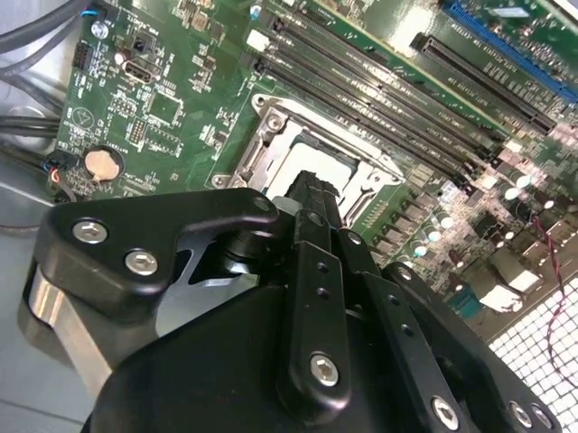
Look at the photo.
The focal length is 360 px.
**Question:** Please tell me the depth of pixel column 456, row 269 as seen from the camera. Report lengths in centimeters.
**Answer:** 25.8

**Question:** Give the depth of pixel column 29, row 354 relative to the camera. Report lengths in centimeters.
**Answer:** 15.7

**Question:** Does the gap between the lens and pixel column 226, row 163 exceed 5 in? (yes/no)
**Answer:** Yes

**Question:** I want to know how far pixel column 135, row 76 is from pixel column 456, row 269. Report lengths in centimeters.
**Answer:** 24.1

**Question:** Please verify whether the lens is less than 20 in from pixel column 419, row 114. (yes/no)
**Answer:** Yes

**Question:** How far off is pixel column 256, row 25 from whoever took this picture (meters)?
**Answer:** 0.166

